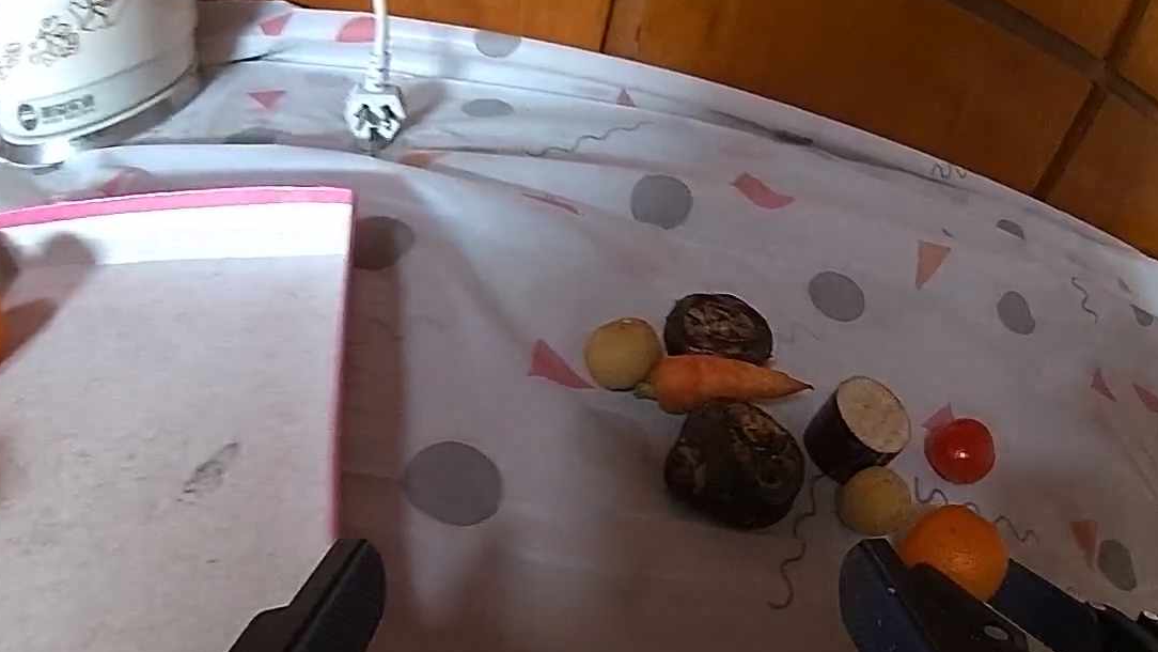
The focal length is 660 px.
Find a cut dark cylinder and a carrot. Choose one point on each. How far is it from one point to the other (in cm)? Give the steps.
Cut dark cylinder: pixel (862, 428), depth ≈ 22.6 cm
Carrot: pixel (684, 379), depth ≈ 22.7 cm
Difference across the image ≈ 6.8 cm
Depth difference = 22.7 − 22.6 = 0.1 cm
Straight-line distance = √(difference across the image² + depth difference²) = √(6.8² + 0.1²) = 6.8 cm
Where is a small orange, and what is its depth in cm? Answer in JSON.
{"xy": [951, 539], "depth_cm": 18.5}
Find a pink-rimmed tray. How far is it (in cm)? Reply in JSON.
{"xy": [84, 519], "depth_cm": 14.4}
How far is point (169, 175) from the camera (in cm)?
25.0
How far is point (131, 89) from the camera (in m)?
0.275
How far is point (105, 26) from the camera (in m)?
0.235
